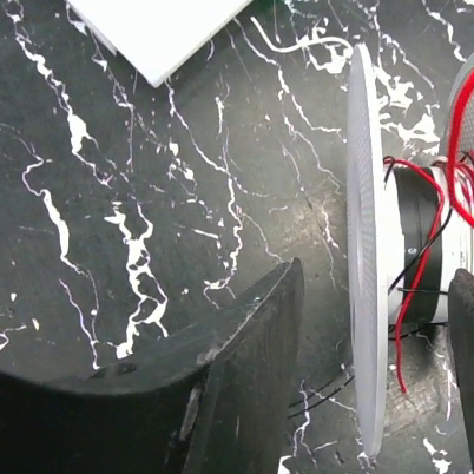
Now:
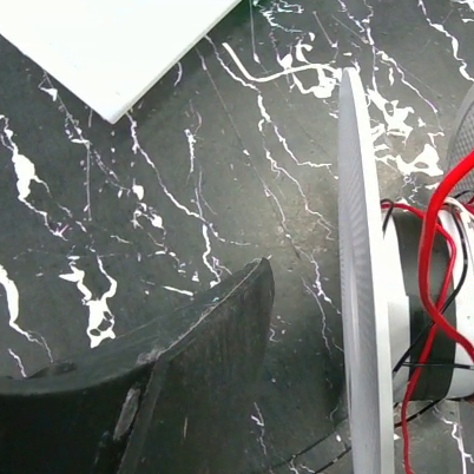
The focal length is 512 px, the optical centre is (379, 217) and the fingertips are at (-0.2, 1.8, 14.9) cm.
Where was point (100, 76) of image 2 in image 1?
[149, 45]
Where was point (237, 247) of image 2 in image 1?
[258, 197]
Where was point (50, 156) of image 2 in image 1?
[99, 117]
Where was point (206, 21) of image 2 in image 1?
[237, 4]
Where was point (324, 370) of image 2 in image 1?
[332, 306]
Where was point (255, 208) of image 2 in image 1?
[273, 165]
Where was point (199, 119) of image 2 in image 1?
[228, 89]
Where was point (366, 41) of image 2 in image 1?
[372, 27]
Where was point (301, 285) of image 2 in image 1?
[313, 232]
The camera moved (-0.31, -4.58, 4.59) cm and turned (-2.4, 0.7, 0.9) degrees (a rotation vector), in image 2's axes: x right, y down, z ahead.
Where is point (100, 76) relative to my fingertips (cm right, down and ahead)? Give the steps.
Same point in image 1: (149, 45)
Lens distortion: small
Without the rotation = (149, 45) rotated by (2.4, -0.7, -0.9) degrees = (135, 24)
Shift in y = 24 − 76 = -52 px
Pixels from centre = 24 − 217 = -193 px
Depth = (focal length × move down − pixels from centre × move ahead) ÷ shift = (512 × (-4.58) − (-193) × 4.59) ÷ (-52) = (-2344.96 − (-885.87)) ÷ (-52) = -1459.09 ÷ (-52) = 28.1 cm
Right of the camera ≈ -15.5 cm
Down from the camera ≈ -7.9 cm
Offset = (right, down, depth) − fingertips = (-15.5, -7.9, 28.1) − (-0.2, 1.8, 14.9) = (-15.3, -9.7, 13.2) cm
Between the fingers? no
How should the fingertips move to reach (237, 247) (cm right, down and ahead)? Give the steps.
Same point in image 1: (258, 197)
Lens distortion: small
Without the rotation = (258, 197) rotated by (2.4, -0.7, -0.9) degrees = (251, 177)
Shift in y = 177 − 247 = -70 px
Pixels from centre = 177 − 217 = -40 px
Depth = (focal length × move down − pixels from centre × move ahead) ÷ shift = (512 × (-4.58) − (-40) × 4.59) ÷ (-70) = (-2344.96 − (-183.6)) ÷ (-70) = -2161.36 ÷ (-70) = 30.9 cm
Right of the camera = (x − centre x) × depth ÷ focal length = (237 − 379) × 30.9 ÷ 512 = -8.6 cm
Down from the camera = (y − centre y) × depth ÷ focal length = (247 − 217) × 30.9 ÷ 512 = 1.8 cm
Offset = (right, down, depth) − fingertips = (-8.6, 1.8, 30.9) − (-0.2, 1.8, 14.9) = (-8.4, 0.0, 16.0) cm
Between the fingers? no
